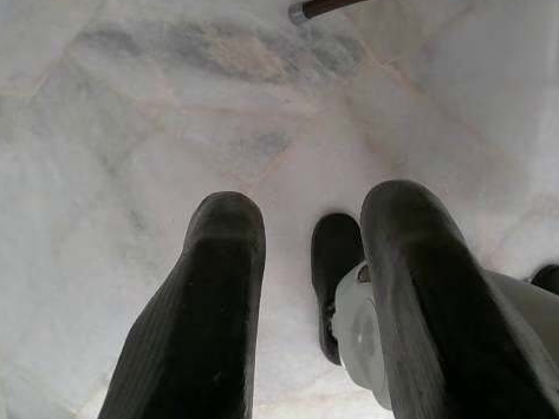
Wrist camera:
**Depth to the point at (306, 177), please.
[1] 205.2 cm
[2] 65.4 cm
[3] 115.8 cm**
2

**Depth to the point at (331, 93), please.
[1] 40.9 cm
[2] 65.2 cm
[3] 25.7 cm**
2

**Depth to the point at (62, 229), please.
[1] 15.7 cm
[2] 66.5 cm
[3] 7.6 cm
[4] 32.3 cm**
2

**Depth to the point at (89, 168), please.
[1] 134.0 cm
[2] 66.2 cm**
2

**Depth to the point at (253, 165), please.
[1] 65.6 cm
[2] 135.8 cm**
1

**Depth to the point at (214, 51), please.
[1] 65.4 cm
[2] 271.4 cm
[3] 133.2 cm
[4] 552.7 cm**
1

